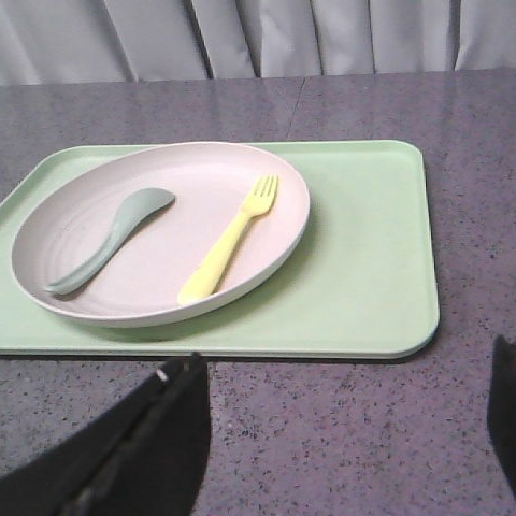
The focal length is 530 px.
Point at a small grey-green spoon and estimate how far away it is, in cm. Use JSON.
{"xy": [143, 201], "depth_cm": 44.8}
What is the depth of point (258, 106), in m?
0.63
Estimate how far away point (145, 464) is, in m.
0.09
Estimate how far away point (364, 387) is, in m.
0.31
